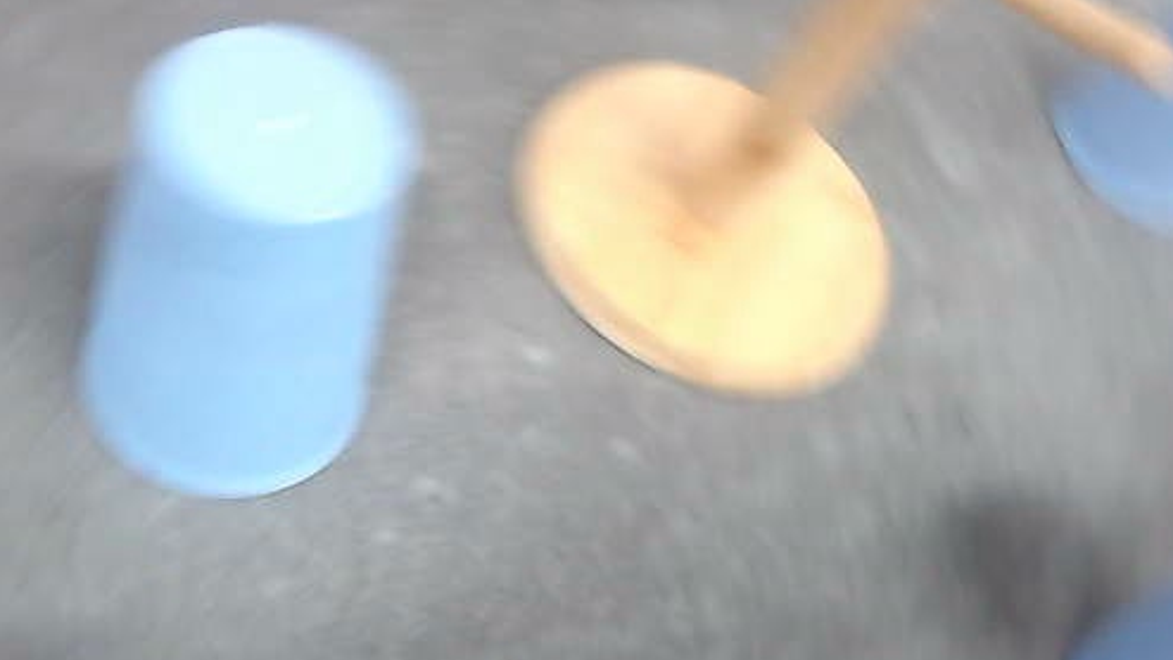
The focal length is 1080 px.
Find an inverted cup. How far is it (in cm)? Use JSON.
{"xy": [245, 259], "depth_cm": 24.6}
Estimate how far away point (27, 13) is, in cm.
38.2
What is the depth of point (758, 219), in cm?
41.8
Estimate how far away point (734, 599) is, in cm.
35.1
